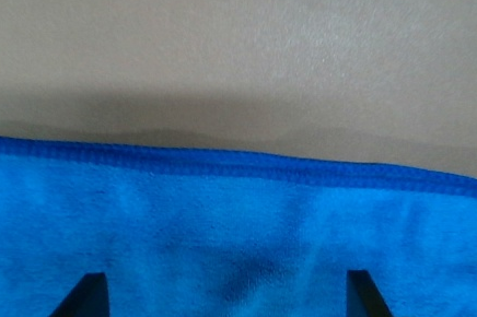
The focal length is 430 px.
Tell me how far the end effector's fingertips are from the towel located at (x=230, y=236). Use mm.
20
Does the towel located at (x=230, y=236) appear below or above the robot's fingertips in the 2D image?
above
